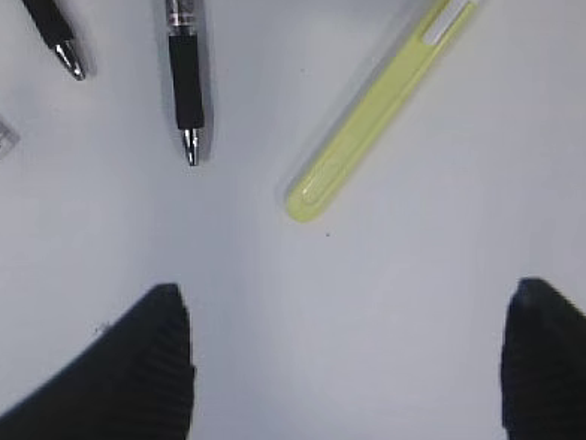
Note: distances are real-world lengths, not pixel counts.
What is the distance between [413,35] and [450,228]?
0.085 m

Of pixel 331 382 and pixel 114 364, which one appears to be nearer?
pixel 114 364

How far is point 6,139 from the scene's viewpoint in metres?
0.319

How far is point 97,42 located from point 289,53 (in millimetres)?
80

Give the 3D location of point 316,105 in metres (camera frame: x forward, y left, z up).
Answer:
(0.310, -0.010, 0.049)

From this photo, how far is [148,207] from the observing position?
32.3 cm

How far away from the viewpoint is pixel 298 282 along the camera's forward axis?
0.326 meters

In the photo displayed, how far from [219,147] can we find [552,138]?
0.143 m

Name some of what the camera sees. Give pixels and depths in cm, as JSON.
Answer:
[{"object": "yellow-green knife", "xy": [387, 95], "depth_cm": 29.9}]

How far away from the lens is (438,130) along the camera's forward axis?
0.308 meters

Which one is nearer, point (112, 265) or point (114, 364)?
point (114, 364)

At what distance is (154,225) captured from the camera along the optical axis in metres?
0.324

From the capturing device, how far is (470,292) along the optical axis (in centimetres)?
32.3

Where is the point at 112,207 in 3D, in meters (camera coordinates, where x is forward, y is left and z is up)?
(0.323, 0.077, 0.006)

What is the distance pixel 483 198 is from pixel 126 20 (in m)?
0.169

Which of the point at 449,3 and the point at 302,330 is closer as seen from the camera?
the point at 449,3

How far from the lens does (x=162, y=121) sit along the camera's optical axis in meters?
0.315

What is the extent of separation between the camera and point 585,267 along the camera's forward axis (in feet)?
1.041
